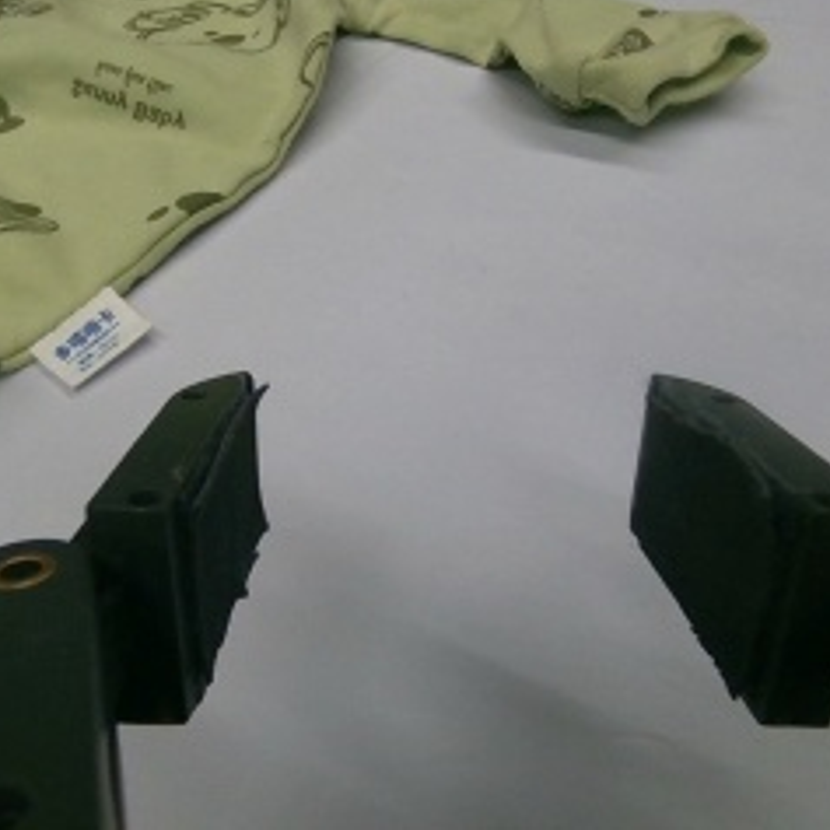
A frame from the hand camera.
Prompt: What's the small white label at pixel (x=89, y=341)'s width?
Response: 27 millimeters

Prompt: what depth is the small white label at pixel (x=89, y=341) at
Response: 189 millimeters

